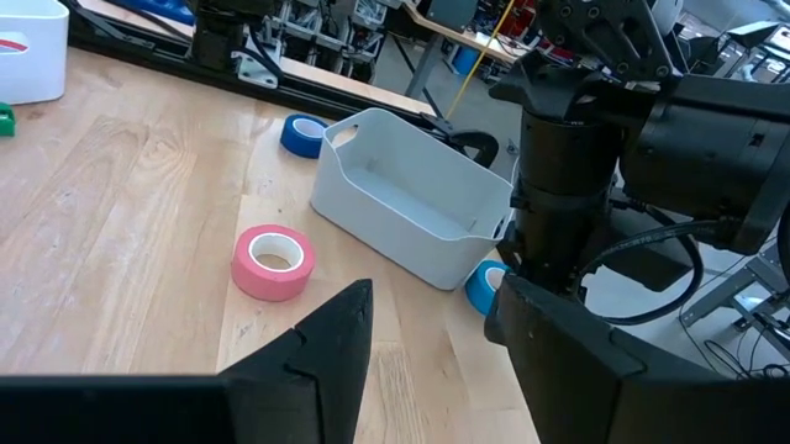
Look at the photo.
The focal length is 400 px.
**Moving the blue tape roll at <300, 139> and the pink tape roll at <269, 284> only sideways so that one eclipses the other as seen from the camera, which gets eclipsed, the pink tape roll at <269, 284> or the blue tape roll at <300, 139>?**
the blue tape roll

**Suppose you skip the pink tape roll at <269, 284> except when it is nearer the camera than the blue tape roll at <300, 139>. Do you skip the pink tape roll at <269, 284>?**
no

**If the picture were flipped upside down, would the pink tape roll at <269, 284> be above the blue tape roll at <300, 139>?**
yes

